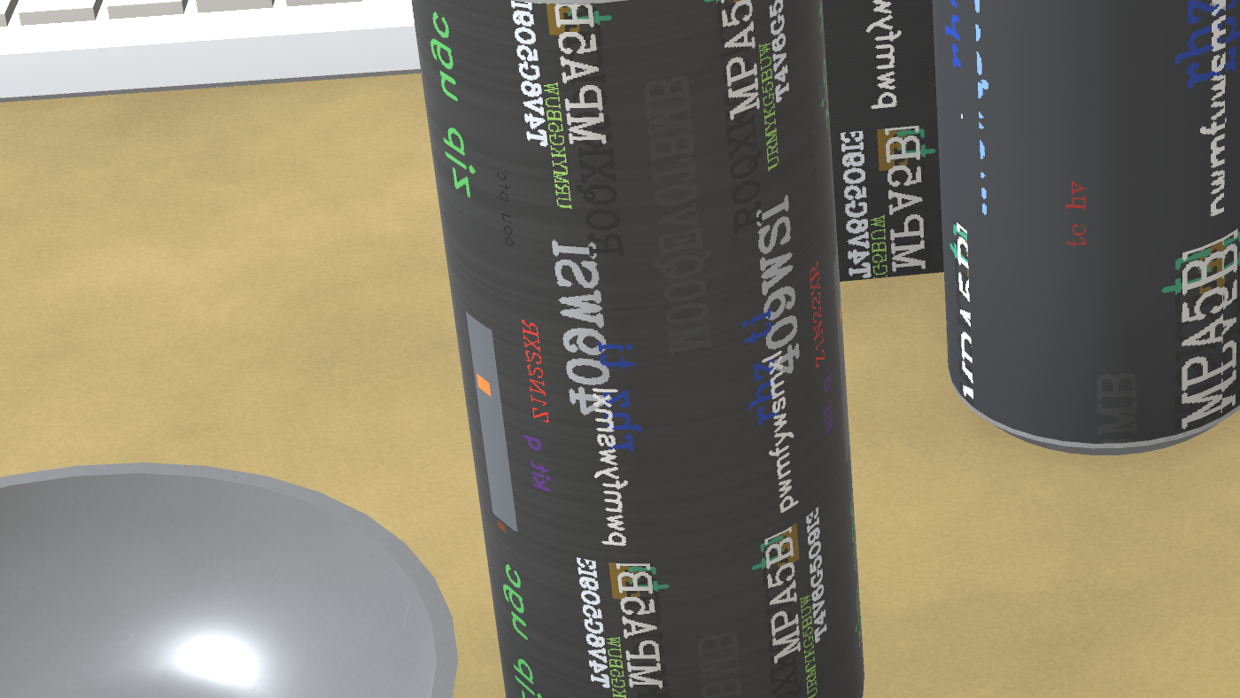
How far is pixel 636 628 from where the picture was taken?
1.429ft

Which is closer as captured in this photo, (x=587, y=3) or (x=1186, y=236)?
(x=587, y=3)

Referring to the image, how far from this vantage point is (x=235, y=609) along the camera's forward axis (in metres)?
0.486

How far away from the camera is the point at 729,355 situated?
1.362 feet

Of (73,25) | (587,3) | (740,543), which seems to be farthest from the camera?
(73,25)

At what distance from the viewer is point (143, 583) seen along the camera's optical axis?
1.612 feet

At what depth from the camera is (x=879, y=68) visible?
1.830ft

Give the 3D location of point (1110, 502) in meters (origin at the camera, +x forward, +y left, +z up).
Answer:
(0.513, -0.079, -0.025)

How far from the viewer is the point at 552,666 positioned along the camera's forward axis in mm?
446

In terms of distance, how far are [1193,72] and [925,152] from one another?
0.287 ft

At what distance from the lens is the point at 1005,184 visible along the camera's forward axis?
501 mm

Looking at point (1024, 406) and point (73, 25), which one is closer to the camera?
point (1024, 406)

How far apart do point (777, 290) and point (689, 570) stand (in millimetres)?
42

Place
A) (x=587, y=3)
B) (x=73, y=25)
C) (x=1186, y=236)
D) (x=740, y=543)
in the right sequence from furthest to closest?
(x=73, y=25) → (x=1186, y=236) → (x=740, y=543) → (x=587, y=3)

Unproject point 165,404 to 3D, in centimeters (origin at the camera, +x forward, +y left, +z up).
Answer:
(56.5, 8.1, -1.0)

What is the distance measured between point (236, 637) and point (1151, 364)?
152mm

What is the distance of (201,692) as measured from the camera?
482 mm

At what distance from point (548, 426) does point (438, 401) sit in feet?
0.450

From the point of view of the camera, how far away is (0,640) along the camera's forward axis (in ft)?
1.604

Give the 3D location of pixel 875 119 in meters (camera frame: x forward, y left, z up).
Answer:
(0.563, -0.045, 0.041)

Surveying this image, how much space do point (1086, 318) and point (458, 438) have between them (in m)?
0.111

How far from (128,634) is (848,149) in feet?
0.525

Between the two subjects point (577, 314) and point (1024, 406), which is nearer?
point (577, 314)
